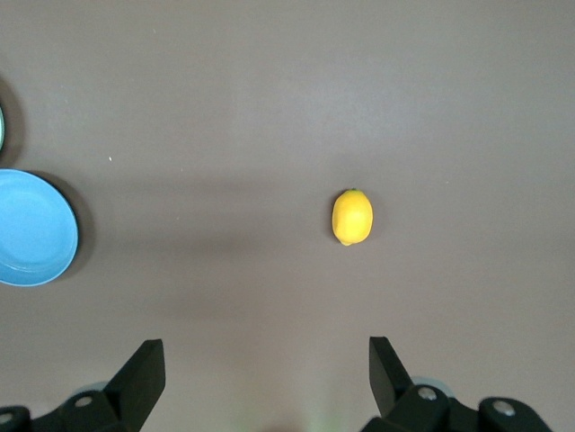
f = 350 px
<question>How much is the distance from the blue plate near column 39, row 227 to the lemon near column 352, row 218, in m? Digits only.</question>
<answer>0.520</answer>
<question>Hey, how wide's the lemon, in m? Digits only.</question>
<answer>0.061</answer>
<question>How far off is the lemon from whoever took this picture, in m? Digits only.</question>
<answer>0.534</answer>
